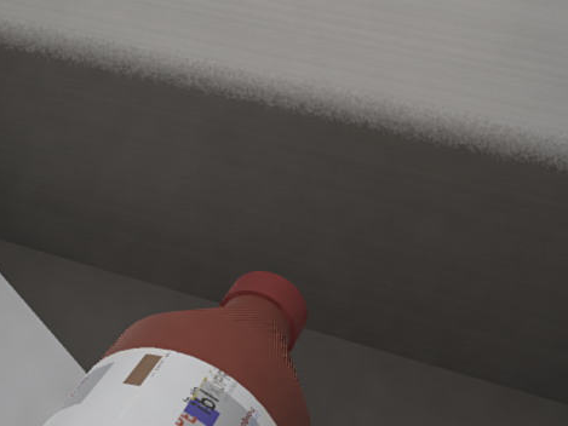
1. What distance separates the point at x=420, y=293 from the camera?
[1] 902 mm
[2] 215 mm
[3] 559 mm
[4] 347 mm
[4]
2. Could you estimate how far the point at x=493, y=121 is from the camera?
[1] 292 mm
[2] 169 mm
[1]
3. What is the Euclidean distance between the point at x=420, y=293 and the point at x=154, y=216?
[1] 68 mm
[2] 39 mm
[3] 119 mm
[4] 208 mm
[3]
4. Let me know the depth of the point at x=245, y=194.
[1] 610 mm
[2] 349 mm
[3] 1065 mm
[2]
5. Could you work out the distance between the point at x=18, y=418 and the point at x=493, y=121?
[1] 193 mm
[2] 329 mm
[1]
